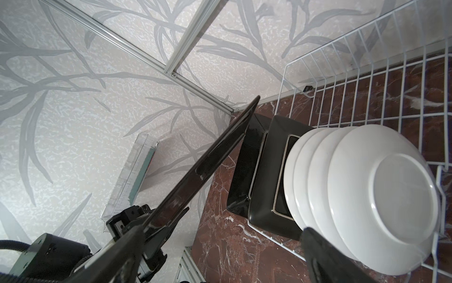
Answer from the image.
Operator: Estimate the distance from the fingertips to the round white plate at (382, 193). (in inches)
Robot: approximately 9.6 in
